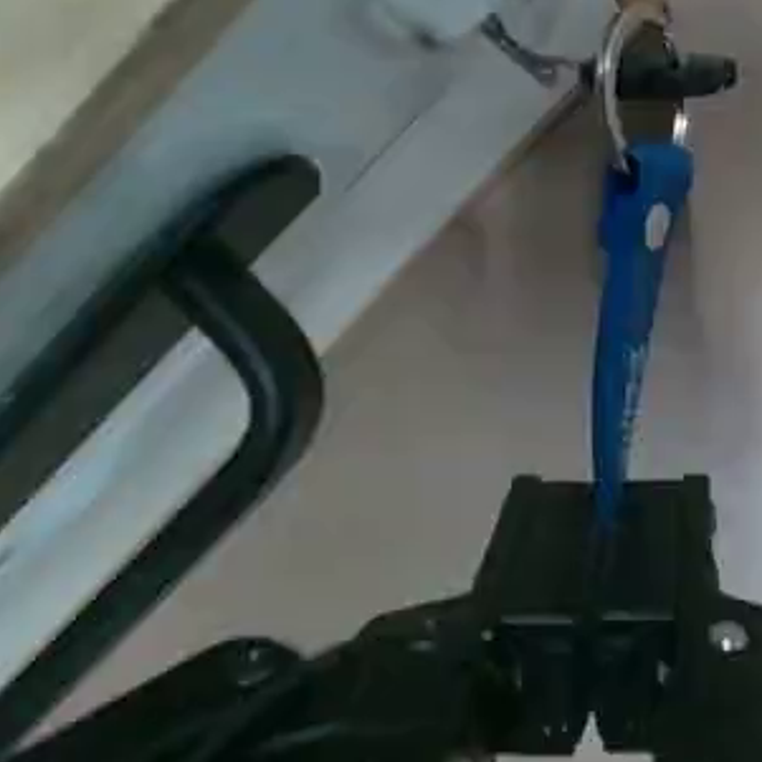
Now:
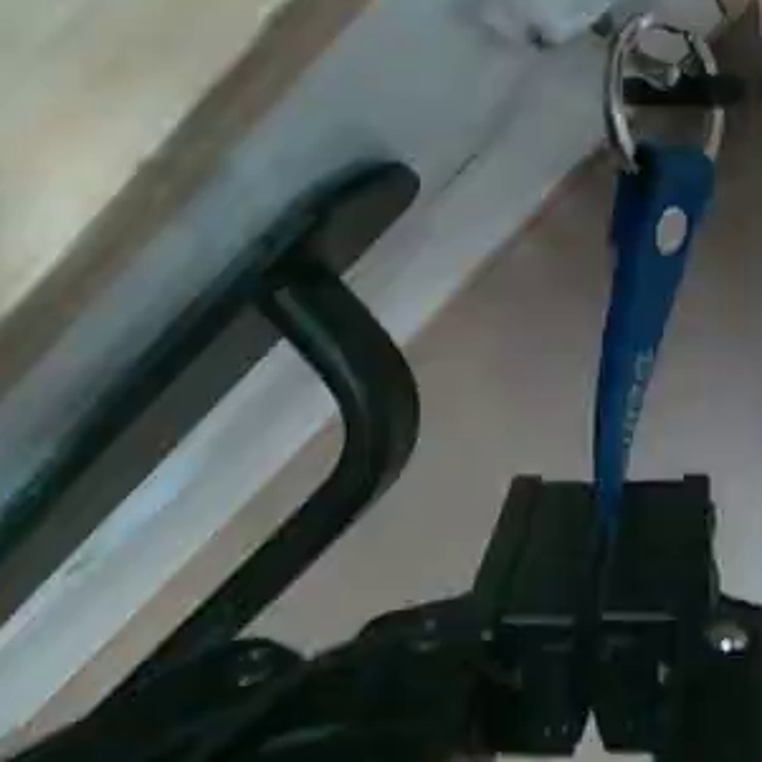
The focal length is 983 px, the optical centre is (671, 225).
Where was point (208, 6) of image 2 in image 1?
[97, 9]
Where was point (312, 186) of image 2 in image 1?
[213, 177]
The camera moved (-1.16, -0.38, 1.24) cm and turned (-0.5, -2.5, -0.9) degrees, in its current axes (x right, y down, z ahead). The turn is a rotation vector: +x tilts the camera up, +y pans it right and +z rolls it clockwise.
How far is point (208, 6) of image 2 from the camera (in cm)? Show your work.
In image 1: (97, 9)
Lens distortion: small
With the camera's turn undone = (97, 9) rotated by (0.5, 2.5, 0.9) degrees = (155, -3)
Parallax in x = 155 - 208 = -53 px
Pixels from centre = 155 - 671 = -516 px
Depth = (focal length * move right - pixels from centre * move ahead) / parallax = (983 * (-1.16) - (-516) * 1.24) / (-53) = (-1140.28 - (-639.84)) / (-53) = -500.44 / (-53) = 9.4 cm
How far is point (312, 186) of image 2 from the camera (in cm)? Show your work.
In image 1: (213, 177)
Lens distortion: small
With the camera's turn undone = (213, 177) rotated by (0.5, 2.5, 0.9) degrees = (265, 163)
Parallax in x = 265 - 312 = -47 px
Pixels from centre = 265 - 671 = -406 px
Depth = (focal length * move right - pixels from centre * move ahead) / parallax = (983 * (-1.16) - (-406) * 1.24) / (-47) = (-1140.28 - (-503.44)) / (-47) = -636.84 / (-47) = 13.5 cm
